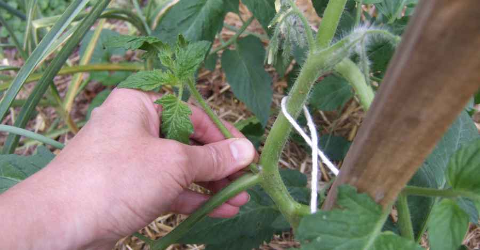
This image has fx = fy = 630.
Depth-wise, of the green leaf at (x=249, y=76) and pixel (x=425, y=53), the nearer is pixel (x=425, y=53).
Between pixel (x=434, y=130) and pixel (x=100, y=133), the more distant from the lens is pixel (x=100, y=133).
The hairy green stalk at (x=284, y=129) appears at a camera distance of 52.3 cm.
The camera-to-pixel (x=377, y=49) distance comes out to 58.0 cm.
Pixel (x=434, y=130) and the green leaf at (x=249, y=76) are 35.1 cm apart.
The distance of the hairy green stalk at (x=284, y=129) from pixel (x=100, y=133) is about 15.2 cm.
